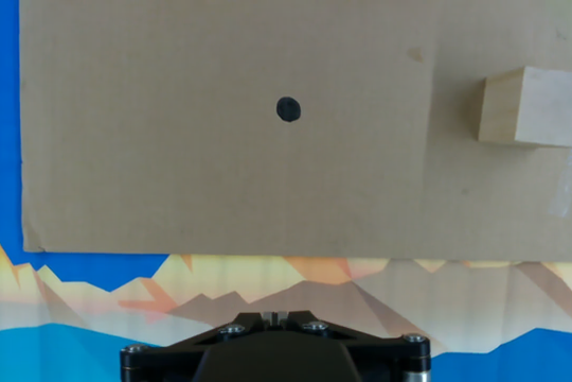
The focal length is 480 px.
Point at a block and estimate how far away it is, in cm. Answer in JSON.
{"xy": [539, 100], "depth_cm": 37.9}
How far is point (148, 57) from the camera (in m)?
0.414
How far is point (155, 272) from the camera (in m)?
0.436
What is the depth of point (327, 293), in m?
0.452
